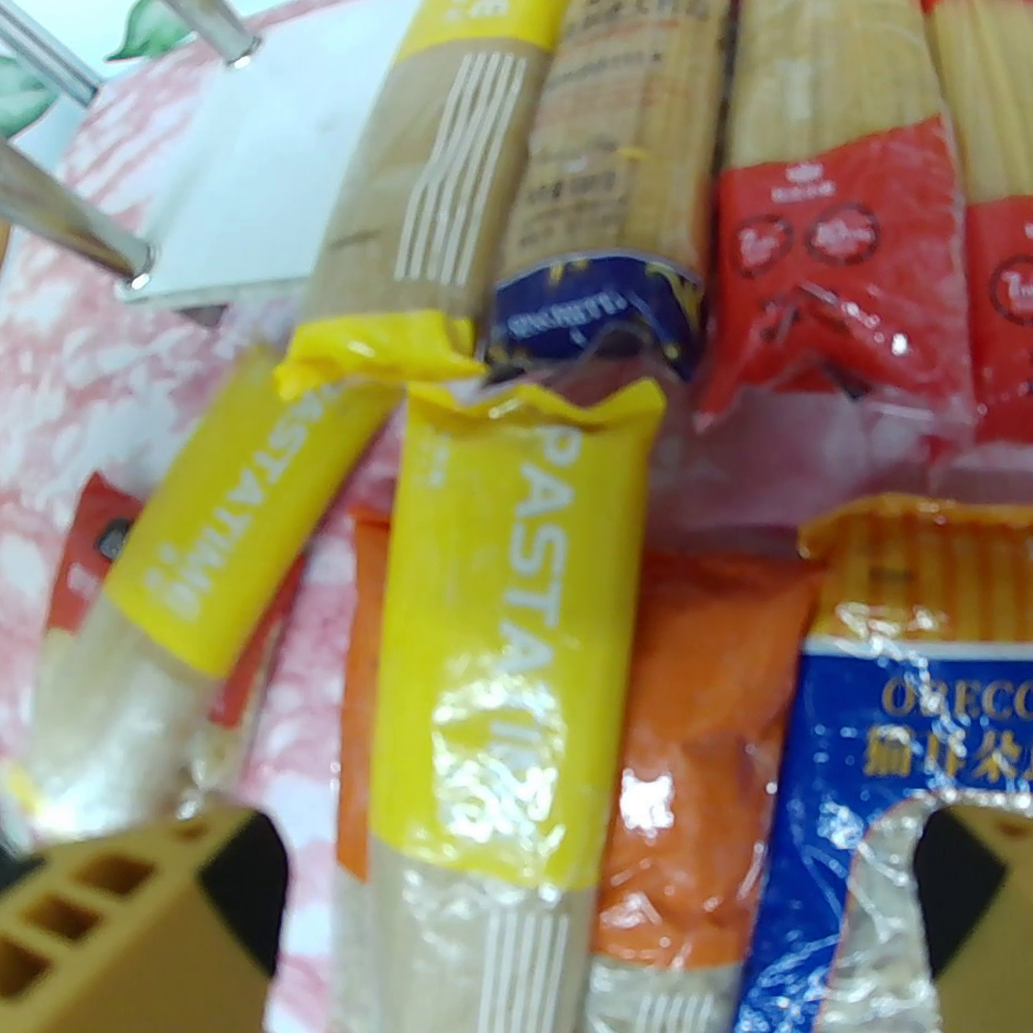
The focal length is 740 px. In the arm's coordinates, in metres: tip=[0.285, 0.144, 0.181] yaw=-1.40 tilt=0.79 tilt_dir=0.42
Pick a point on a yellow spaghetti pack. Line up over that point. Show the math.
Yellow spaghetti pack: at (1014, 659)
Going straight down, the gripper lands at: (717, 783)
Error right in the picture ≈ 0.099 m
Error up in the picture ≈ 0.032 m
Picture right, in the arm's axes = (cos(yaw), sin(yaw)) = (cos(-1.40), sin(-1.40)) = (0.170, -0.985)
Picture up, in the arm's axes = (-sin(yaw), cos(yaw)) = (0.985, 0.170)
Move = error right × picture right + error up × picture up = 0.099 × (0.170, -0.985) + 0.032 × (0.985, 0.170) = (0.048, -0.092) m
Goal = tip + move = (0.285, 0.144) + (0.048, -0.092) = (0.333, 0.052) m
Distance to move = √(0.048² + (-0.092)²) = 0.104 m
Lined up before the move (within 0.02 m)? 0.104 ≥ 0.02, so no
